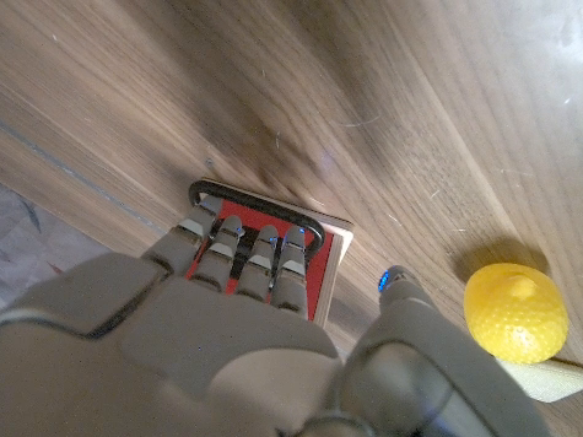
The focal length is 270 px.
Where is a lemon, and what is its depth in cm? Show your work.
Pixel: (514, 307)
Edges: (516, 264), (516, 362)
Apparent size = 362 - 264 = 98 px
Physical size ≈ 6.3 cm
Distance from the camera = focal length × physical size / apparent size = 270 × 6.3 / 98 = 17.4 cm
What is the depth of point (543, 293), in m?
0.170
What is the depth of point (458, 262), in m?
0.222
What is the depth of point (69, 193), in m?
0.400
